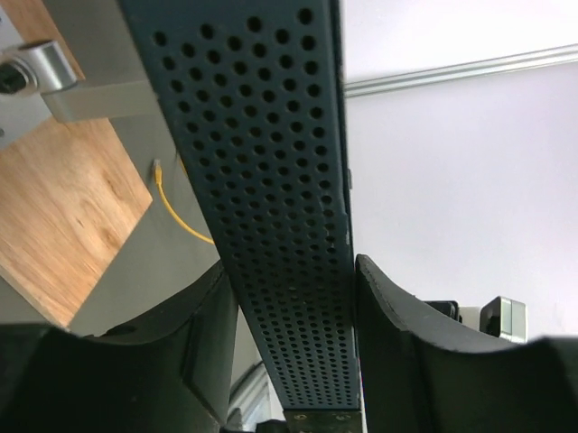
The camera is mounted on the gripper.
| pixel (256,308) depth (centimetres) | 13.3 |
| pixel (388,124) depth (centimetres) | 92.6 |
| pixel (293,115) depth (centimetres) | 8.2 |
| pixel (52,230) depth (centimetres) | 35.5 |
